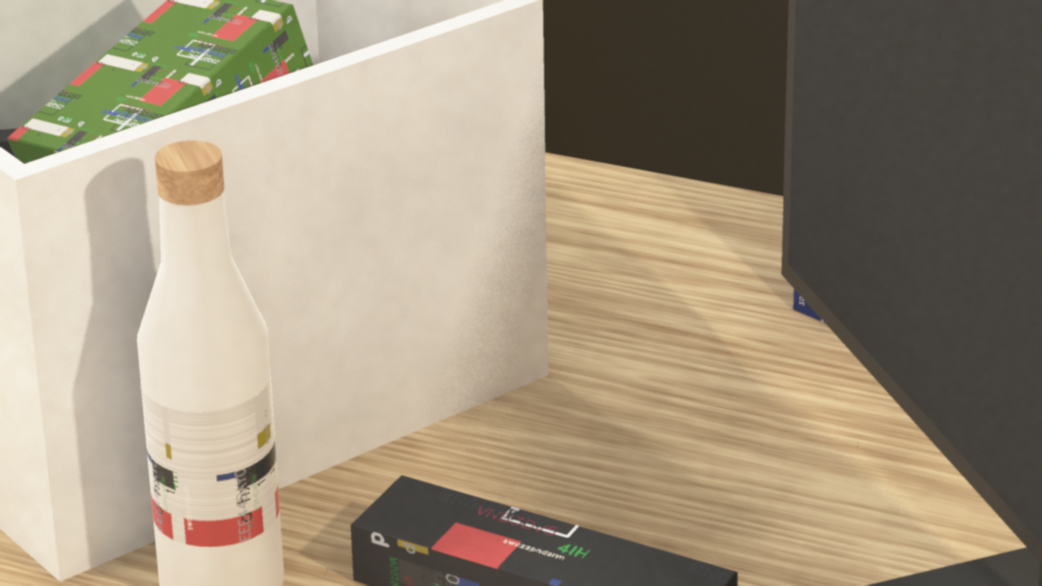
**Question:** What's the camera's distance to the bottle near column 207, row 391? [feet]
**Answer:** The camera is 4.7 feet from the bottle near column 207, row 391.

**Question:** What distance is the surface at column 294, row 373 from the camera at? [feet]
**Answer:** That's 5.2 feet.

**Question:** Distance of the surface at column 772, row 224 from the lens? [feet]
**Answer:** About 6.0 feet from the camera.

